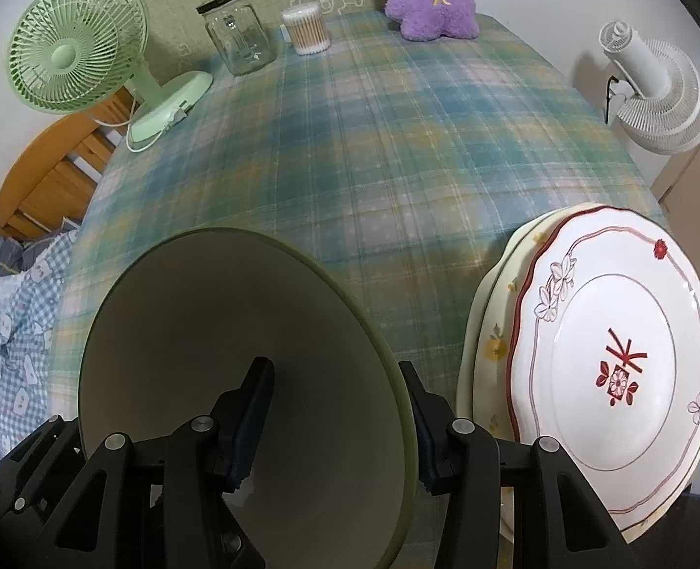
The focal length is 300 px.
1. From the green-rimmed bowl at (217, 326), how far is the point at (193, 256)?
3.2 centimeters
2. The point at (319, 144) vs the green-rimmed bowl at (217, 326): is the first one nearer the camera?
No
3. Figure out whether the point at (222, 422) or the table at (383, 150) is nearer the camera.
The point at (222, 422)
